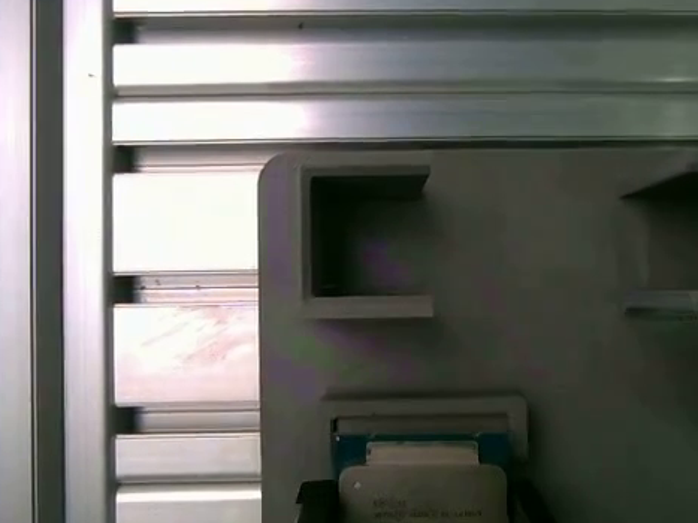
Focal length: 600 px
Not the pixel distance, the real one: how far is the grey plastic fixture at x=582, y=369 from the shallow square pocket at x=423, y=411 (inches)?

Approximately 2.0 in

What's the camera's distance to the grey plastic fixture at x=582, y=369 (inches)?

Approximately 6.8 in

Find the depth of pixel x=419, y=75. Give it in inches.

Approximately 7.3 in

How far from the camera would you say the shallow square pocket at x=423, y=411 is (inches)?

Approximately 6.4 in

